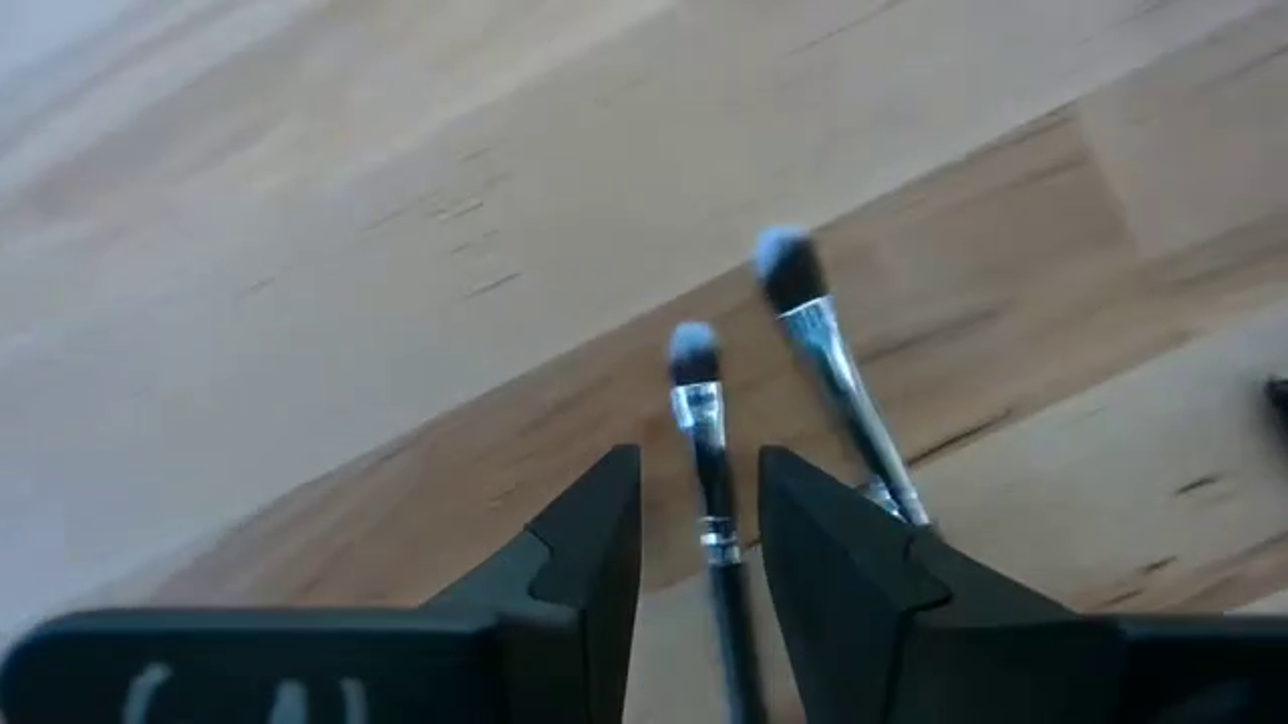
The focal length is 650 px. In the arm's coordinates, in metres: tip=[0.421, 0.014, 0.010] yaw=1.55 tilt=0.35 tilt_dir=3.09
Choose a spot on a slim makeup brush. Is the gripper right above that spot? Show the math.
Slim makeup brush: pixel (695, 350)
Going straight down, the gripper lands at: (707, 479)
Offset right in the image ≈ -0.002 m
Offset up in the image ≈ 0.022 m
Image right, in the arm's axes = (cos(yaw), sin(yaw)) = (cos(1.55), sin(1.55)) = (0.021, 1.000)
Image up, in the arm's axes = (-sin(yaw), cos(yaw)) = (-1.000, 0.021)
Move = offset right × image right + offset up × image up = -0.002 × (0.021, 1.000) + 0.022 × (-1.000, 0.021) = (-0.022, -0.002) m
Target = tip + move = (0.421, 0.014) + (-0.022, -0.002) = (0.399, 0.012) m
Length of the move = √((-0.022)² + (-0.002)²) = 0.022 m
Lined up (within 0.02 m)? 0.022 ≥ 0.02, so no
